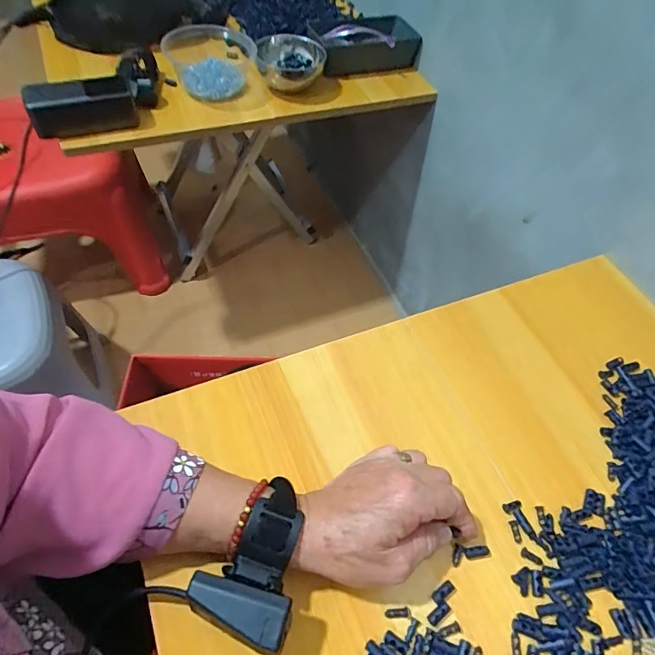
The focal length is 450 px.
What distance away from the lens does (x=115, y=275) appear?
105.1 centimetres

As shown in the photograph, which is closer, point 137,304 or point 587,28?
point 587,28

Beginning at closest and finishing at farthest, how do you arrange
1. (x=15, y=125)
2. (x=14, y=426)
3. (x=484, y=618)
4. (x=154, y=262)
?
(x=14, y=426)
(x=484, y=618)
(x=15, y=125)
(x=154, y=262)

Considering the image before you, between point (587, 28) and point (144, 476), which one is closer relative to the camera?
point (144, 476)

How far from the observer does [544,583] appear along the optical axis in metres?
0.355

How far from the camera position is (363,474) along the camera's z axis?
34.4 centimetres

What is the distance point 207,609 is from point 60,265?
95.1cm

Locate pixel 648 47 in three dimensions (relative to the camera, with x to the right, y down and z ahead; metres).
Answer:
(0.341, -0.297, 0.481)

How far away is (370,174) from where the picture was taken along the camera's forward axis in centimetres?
117.4

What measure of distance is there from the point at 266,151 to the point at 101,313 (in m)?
0.598

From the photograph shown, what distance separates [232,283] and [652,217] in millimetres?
884

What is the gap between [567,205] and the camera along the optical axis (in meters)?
0.621

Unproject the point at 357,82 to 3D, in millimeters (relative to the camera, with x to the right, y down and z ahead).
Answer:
(50, -414, 766)

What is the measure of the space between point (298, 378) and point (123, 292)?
78.0 cm

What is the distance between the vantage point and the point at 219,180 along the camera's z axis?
1234 millimetres

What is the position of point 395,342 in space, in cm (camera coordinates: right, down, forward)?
(7.1, 1.6, 47.2)

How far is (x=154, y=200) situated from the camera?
47.11 inches

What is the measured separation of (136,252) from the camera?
3.435 ft

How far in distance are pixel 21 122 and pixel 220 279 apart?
512mm

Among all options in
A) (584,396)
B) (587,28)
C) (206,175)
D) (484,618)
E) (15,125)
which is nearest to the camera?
(484,618)

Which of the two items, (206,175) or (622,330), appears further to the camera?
(206,175)

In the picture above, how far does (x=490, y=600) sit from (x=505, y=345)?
0.781 feet

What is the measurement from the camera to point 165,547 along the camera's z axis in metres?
0.314
